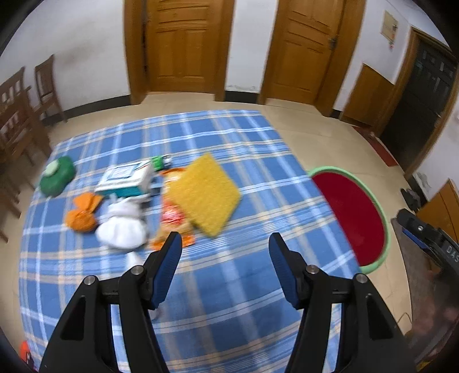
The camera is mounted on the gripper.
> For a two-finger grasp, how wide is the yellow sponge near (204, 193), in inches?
3.0 inches
